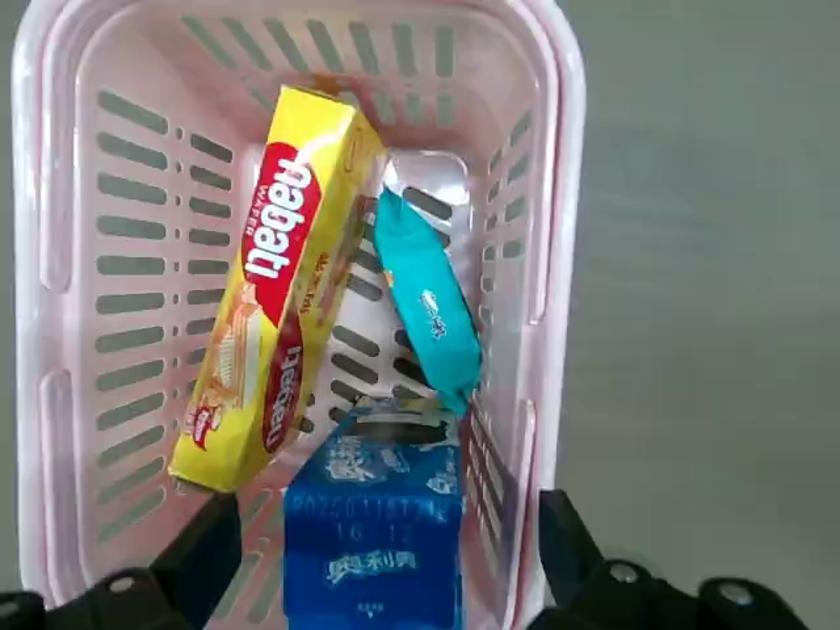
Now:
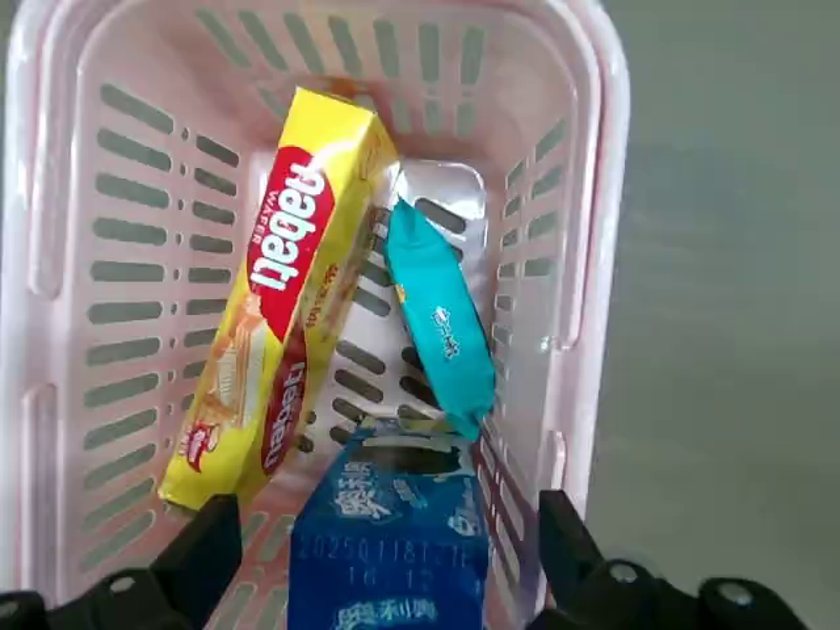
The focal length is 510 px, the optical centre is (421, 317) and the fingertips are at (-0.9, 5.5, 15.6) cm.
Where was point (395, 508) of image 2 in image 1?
[380, 473]
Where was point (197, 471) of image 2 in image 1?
[203, 450]
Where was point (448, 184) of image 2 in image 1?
[433, 172]
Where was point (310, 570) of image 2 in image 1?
[303, 526]
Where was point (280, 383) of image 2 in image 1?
[277, 366]
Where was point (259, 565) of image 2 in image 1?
[264, 536]
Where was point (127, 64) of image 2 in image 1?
[123, 71]
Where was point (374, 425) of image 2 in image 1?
[369, 405]
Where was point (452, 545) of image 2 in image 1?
[429, 502]
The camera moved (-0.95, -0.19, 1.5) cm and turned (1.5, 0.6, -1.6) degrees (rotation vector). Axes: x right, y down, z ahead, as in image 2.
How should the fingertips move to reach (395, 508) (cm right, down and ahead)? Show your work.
In image 1: (380, 473)
Lens distortion: small
Corrected for the turn = (380, 473) rotated by (-1.5, -0.6, 1.6) degrees = (370, 487)
Disparity in x = 370 − 395 = -25 px
Pixels from centre = 370 − 421 = -51 px
Depth = (focal length × move right − pixels from centre × move ahead) ÷ disparity = (510 × (-0.95) − (-51) × 1.5) ÷ (-25) = (-484.5 − (-76.5)) ÷ (-25) = -408 ÷ (-25) = 16.3 cm
Right of the camera = (x − centre x) × depth ÷ focal length = (395 − 421) × 16.3 ÷ 510 = -0.8 cm
Down from the camera = (y − centre y) × depth ÷ focal length = (508 − 317) × 16.3 ÷ 510 = 6.1 cm
From the fingertips = (right, down, depth) − fingertips = (-0.8, 6.1, 16.3) − (-0.9, 5.5, 15.6) = (0.1, 0.6, 0.7) cm
If I closed now, would that point be between the fingertips? maybe
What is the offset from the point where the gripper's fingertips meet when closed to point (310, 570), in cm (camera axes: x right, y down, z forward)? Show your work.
In image 1: (303, 526)
Lens distortion: small
Corrected for the turn = (303, 526) rotated by (-1.5, -0.6, 1.6) degrees = (290, 539)
Disparity in y = 539 − 570 = -31 px
Pixels from centre = 539 − 317 = 222 px
Depth = (focal length × move down − pixels from centre × move ahead) ÷ disparity = (510 × (-0.19) − 222 × 1.5) ÷ (-31) = (-96.9 − 333) ÷ (-31) = -429.9 ÷ (-31) = 13.9 cm
Right of the camera = (x − centre x) × depth ÷ focal length = (310 − 421) × 13.9 ÷ 510 = -3.0 cm
Down from the camera = (y − centre y) × depth ÷ focal length = (570 − 317) × 13.9 ÷ 510 = 6.9 cm
From the fingertips = (right, down, depth) − fingertips = (-3.0, 6.9, 13.9) − (-0.9, 5.5, 15.6) = (-2.1, 1.4, -1.7) cm
If I closed now, would that point be between the fingertips? maybe
